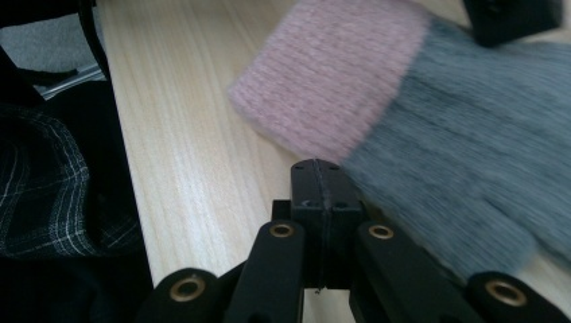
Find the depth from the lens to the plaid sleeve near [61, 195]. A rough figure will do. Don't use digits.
Twenty-one centimetres

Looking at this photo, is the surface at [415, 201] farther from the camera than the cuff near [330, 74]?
No

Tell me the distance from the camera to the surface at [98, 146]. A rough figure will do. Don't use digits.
Twenty-four centimetres

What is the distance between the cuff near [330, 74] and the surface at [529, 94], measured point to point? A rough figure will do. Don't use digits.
Nine centimetres

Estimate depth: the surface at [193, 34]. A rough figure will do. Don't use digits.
Eighteen centimetres

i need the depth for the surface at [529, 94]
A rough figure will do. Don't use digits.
Thirteen centimetres

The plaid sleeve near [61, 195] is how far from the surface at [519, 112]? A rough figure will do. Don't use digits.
Twenty-eight centimetres

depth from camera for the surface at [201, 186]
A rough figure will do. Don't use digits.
Fourteen centimetres

